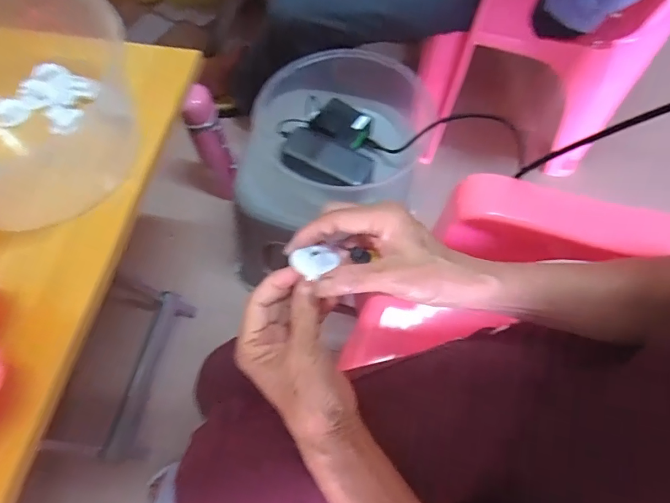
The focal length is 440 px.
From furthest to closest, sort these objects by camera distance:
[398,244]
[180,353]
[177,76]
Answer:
[180,353] > [177,76] > [398,244]

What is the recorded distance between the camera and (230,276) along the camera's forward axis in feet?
3.351

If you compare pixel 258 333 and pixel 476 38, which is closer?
pixel 258 333

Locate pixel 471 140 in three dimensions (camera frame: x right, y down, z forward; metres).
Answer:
(0.319, -0.259, 1.026)

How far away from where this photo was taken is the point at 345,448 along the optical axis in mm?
289

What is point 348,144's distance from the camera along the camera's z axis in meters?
0.636

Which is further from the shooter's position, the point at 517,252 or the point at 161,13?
the point at 161,13

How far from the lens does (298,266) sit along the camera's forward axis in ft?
0.990

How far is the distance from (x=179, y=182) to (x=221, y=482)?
83.1 centimetres

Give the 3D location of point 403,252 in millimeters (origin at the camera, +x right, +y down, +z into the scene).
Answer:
(46, 1, 298)

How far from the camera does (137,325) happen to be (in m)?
0.881

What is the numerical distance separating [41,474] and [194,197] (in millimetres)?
624

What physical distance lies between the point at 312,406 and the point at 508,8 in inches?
27.29

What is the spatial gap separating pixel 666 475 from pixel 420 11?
0.678 meters

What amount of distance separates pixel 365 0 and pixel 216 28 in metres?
0.676

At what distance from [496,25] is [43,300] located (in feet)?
2.466

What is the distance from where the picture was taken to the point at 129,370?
32.68 inches

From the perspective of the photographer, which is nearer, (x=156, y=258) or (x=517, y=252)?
(x=517, y=252)

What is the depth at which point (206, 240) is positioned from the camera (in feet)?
3.279

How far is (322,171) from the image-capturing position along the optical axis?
0.599 meters

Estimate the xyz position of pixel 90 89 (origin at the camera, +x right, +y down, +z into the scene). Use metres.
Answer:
(-0.246, -0.163, 0.441)

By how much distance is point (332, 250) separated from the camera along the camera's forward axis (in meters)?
0.317

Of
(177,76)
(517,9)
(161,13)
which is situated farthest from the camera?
(161,13)
